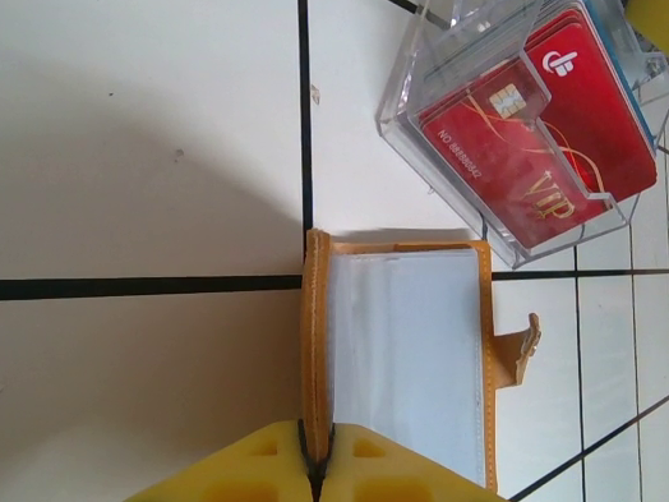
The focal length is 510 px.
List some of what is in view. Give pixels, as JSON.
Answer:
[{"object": "clear plastic box", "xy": [414, 86]}]

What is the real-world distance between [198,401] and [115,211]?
0.048 metres

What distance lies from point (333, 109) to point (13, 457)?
12.1 centimetres

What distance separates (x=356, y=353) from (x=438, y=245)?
5.7 cm

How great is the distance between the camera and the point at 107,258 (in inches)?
4.12

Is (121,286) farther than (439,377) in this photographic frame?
No

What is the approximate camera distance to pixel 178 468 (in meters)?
0.113

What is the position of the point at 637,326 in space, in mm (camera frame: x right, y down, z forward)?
(211, 53, 359)

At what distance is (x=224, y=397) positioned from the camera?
0.123 metres

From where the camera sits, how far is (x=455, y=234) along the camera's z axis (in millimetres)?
200

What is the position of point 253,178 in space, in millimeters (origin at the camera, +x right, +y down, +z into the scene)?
(-21, -19, 133)

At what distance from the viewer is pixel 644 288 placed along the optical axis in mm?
375

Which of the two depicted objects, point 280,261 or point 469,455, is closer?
point 280,261

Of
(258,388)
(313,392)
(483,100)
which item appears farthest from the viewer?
(483,100)

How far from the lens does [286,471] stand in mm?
71

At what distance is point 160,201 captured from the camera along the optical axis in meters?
0.114

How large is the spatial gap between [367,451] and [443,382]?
0.357 ft

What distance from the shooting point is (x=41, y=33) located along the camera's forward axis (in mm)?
98
